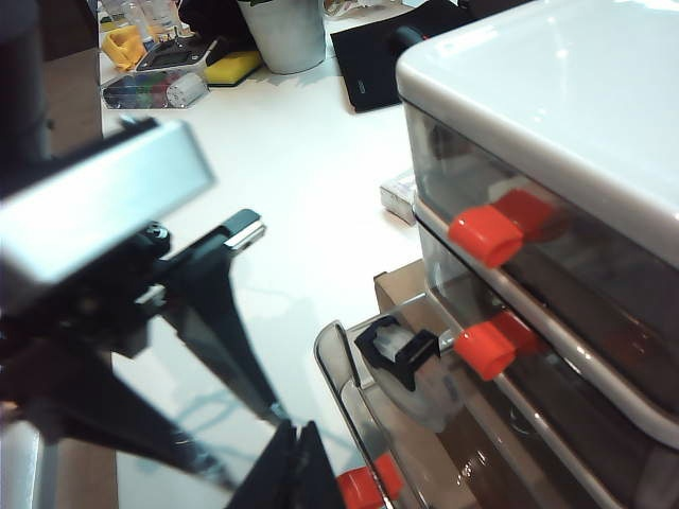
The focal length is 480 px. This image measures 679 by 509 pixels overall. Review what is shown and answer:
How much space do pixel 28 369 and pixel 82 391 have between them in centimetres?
2.0

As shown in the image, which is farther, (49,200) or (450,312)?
(450,312)

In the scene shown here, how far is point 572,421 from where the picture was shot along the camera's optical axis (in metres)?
0.148

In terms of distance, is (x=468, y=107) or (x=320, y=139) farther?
(x=320, y=139)

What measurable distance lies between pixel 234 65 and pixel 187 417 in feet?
2.468

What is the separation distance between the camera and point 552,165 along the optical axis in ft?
0.342

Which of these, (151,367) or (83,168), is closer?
(83,168)

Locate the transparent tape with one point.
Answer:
[413, 374]

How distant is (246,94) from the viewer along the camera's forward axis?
873 millimetres

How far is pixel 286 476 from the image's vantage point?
0.282ft

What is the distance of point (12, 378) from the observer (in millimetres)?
168

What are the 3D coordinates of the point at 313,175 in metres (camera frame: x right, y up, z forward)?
(-0.040, 0.098, 0.608)

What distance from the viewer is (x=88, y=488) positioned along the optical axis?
34.7 centimetres

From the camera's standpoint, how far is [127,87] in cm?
95.0

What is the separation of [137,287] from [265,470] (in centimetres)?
14.6

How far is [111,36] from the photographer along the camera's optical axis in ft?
3.865

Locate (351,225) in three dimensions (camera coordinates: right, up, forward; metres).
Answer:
(0.006, 0.029, 0.511)

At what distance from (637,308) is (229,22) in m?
1.031
